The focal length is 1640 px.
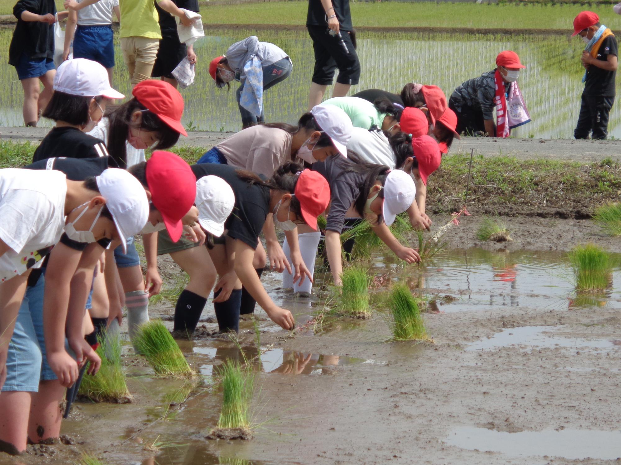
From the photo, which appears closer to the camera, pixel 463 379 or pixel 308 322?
pixel 463 379

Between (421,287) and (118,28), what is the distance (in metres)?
26.8

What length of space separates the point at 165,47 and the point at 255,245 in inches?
314

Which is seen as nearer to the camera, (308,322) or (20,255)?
(20,255)

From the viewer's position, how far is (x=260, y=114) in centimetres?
1479

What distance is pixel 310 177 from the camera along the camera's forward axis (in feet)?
26.7

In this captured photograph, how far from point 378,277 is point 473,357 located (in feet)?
11.1

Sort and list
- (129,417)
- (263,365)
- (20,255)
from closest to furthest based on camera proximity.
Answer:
(20,255), (129,417), (263,365)

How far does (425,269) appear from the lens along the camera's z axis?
1213cm

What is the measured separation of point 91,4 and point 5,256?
10.3 metres

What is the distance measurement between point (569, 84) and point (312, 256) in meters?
18.3

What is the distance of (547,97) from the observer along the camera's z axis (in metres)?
26.3

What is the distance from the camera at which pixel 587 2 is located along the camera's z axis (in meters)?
51.1

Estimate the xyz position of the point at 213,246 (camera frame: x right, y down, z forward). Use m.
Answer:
(-0.51, 0.07, 8.72)

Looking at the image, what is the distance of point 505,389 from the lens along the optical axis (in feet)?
23.5

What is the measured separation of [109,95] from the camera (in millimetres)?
6957

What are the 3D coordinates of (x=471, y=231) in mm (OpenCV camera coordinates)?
(1372, -12, 14031)

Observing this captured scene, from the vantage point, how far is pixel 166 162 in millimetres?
6262

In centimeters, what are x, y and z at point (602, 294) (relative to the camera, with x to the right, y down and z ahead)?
(187, 40, 1050)

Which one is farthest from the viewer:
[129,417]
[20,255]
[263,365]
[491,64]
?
[491,64]

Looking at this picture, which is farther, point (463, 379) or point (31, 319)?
point (463, 379)

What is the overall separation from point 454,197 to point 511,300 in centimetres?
456

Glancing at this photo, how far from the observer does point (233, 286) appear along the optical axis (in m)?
8.61
